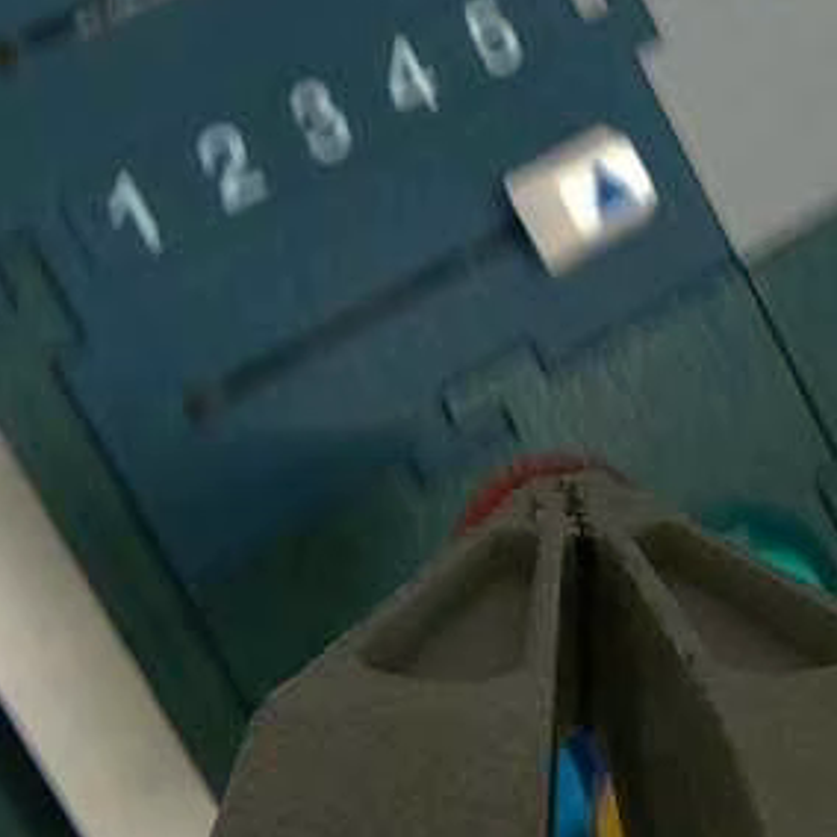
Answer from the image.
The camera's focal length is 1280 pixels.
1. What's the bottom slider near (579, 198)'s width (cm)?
2.1 centimeters
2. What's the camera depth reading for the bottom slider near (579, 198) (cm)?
19.6 centimeters
